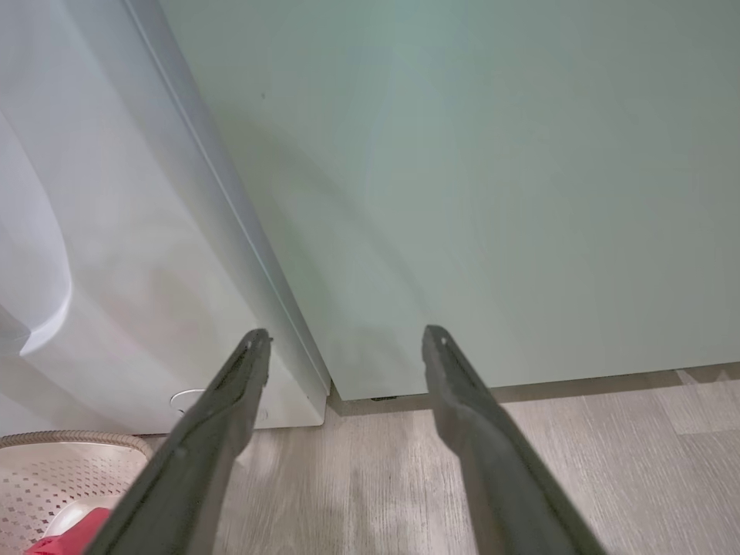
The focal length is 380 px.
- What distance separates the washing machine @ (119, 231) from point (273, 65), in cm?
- 15.2 cm
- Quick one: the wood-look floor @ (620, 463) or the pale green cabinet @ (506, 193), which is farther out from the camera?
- the wood-look floor
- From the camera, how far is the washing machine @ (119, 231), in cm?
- 23.4 cm
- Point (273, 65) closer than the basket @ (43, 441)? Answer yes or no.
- yes
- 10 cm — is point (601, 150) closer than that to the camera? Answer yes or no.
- no
